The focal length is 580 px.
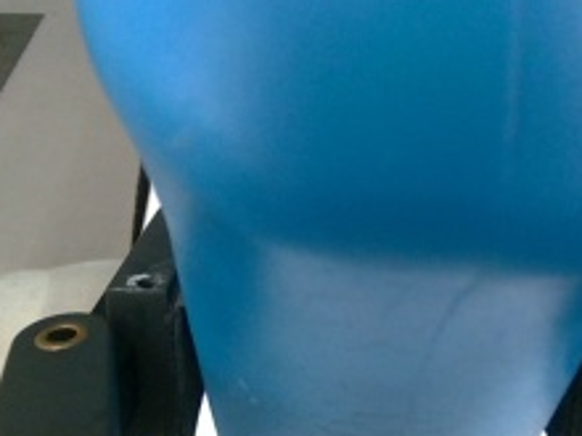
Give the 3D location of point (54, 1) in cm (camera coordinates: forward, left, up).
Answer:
(168.7, 70.0, 64.4)

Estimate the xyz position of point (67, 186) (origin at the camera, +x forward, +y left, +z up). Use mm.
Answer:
(1238, 479, 69)

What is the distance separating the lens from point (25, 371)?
6.4 cm

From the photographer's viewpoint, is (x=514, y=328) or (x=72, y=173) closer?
(x=514, y=328)

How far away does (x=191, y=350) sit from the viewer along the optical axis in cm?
8.0

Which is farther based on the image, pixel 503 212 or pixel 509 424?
pixel 509 424

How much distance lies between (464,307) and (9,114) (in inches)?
59.77

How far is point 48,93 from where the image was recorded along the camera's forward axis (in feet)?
4.678

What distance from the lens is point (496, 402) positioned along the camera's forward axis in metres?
0.062

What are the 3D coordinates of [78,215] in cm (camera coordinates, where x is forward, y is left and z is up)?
(119.4, 43.9, 0.7)

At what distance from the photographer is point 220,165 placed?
41 mm

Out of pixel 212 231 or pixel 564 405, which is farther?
pixel 564 405

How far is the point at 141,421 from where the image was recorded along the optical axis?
0.078 meters

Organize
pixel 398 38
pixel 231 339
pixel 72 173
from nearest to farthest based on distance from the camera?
1. pixel 398 38
2. pixel 231 339
3. pixel 72 173

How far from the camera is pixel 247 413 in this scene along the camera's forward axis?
0.071 metres

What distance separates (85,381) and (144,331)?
1.3 centimetres

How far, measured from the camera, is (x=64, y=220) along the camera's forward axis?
118.5cm

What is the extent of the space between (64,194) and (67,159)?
0.103 metres

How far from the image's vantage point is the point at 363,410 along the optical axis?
0.062 m

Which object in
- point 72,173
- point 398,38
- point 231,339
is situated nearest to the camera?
point 398,38

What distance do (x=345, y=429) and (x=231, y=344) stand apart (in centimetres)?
1.7
